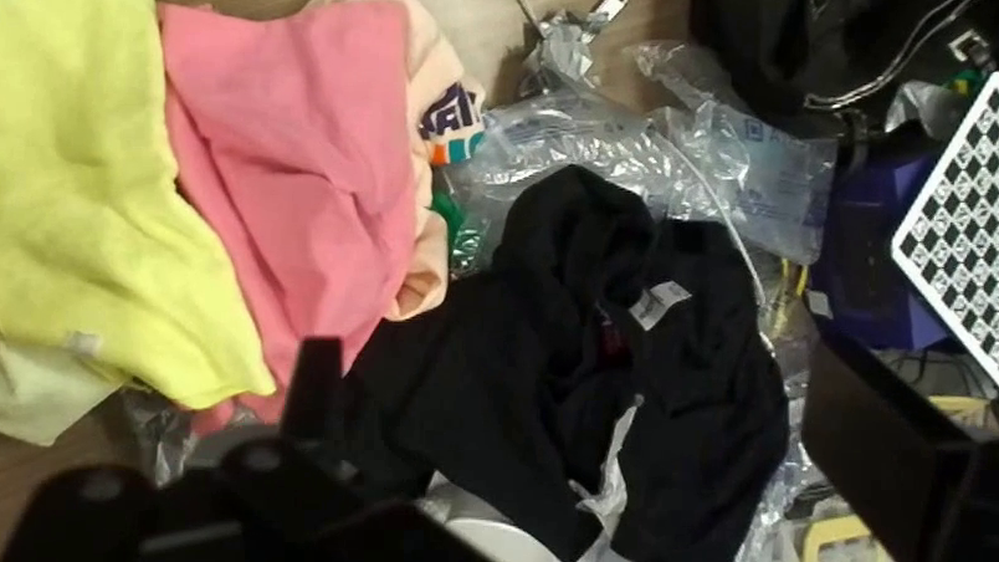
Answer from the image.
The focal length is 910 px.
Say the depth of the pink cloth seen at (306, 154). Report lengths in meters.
0.573 m
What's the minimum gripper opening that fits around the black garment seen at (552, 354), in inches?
9.8 in
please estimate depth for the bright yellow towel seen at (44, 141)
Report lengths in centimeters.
58.3 cm
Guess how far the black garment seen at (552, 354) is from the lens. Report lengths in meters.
0.638 m
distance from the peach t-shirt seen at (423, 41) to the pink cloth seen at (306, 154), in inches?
5.6 in
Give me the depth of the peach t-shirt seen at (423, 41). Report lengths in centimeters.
65.4 cm
